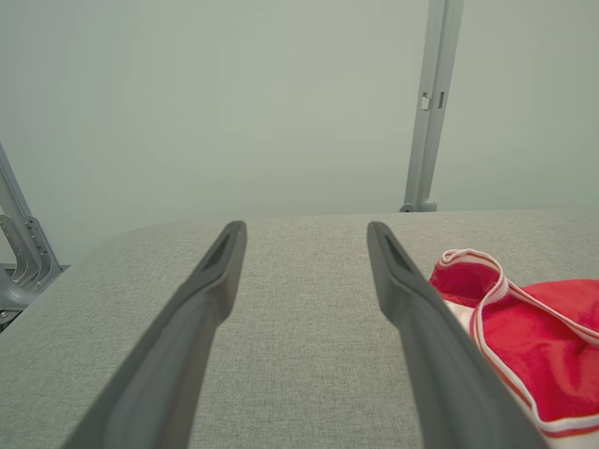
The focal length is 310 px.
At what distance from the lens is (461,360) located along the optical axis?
0.063 metres

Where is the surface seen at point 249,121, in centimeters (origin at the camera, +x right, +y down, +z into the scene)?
(-11.0, -23.2, 67.3)

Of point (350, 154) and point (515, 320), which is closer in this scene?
point (515, 320)

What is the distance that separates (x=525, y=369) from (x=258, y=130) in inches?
24.71

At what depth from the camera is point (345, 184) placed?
74.6 cm

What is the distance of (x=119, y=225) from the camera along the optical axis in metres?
0.804

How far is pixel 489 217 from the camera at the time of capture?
1.429 feet

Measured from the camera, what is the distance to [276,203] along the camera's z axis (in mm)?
772

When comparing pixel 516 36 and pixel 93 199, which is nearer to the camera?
pixel 516 36

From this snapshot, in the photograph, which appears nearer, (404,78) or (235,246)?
(235,246)

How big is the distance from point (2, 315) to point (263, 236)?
2.584ft

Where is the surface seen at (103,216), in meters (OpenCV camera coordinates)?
(-0.512, -0.023, 0.790)

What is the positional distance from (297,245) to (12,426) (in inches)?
11.57

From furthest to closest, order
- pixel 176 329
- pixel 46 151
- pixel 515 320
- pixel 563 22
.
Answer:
pixel 46 151 > pixel 563 22 > pixel 515 320 > pixel 176 329

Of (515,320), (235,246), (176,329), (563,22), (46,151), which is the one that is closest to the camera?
(176,329)

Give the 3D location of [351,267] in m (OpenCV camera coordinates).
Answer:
(0.058, 0.046, 0.335)

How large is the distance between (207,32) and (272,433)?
0.669 metres

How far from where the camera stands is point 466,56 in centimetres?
61.8

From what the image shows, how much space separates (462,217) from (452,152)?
0.351 meters

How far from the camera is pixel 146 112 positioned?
664mm

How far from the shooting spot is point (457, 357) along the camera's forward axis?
64mm

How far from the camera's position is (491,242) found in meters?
0.369

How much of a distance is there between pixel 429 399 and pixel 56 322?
36.3 centimetres
